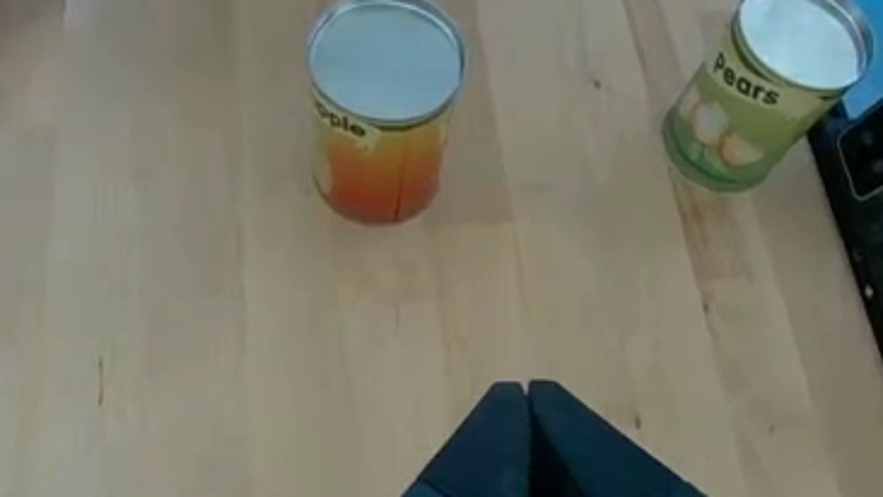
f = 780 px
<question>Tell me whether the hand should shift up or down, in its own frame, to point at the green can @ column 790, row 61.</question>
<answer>Up</answer>
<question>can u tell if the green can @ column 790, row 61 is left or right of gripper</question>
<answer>Right</answer>
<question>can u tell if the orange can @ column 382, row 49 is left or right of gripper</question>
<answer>Left</answer>
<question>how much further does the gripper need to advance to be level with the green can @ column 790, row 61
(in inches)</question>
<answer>About 10.8 in</answer>
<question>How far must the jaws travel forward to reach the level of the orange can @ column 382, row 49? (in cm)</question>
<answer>About 25.1 cm</answer>
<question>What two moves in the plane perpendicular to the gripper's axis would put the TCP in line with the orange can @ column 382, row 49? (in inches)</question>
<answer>Left 1.5 in, up 1.3 in</answer>
